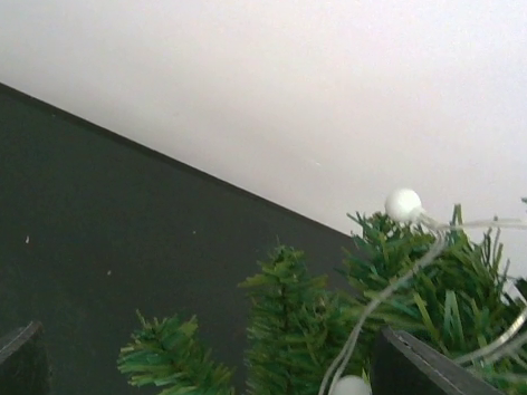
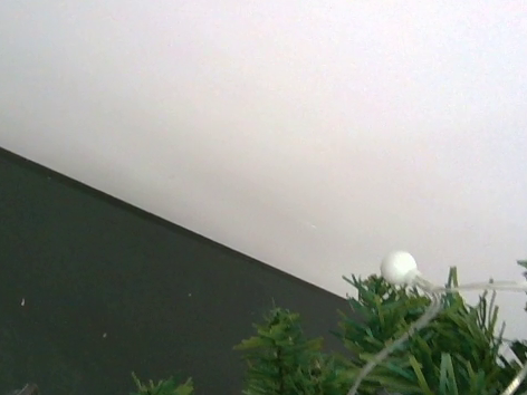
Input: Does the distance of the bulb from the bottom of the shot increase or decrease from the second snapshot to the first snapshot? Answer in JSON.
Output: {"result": "increase"}
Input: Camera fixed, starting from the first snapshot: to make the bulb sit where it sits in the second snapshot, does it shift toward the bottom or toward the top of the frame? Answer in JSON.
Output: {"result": "toward the bottom"}
